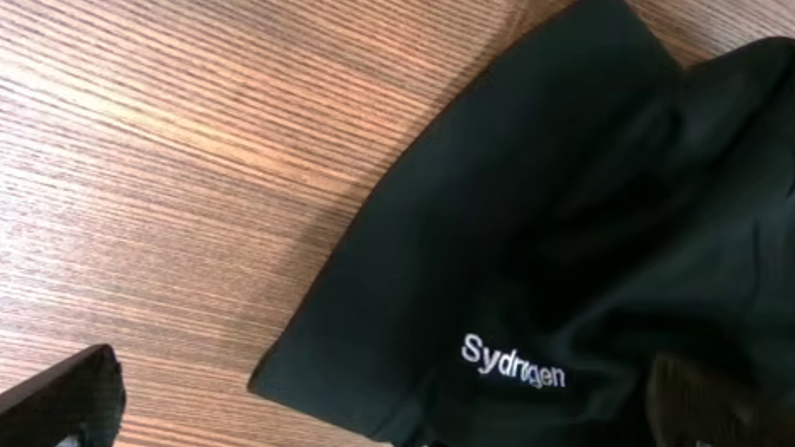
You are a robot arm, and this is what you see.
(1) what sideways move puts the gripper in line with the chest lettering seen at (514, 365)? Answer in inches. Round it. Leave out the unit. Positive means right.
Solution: 2
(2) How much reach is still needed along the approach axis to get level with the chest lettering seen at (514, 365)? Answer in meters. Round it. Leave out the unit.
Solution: 0.10
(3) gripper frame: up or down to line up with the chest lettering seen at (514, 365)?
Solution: down
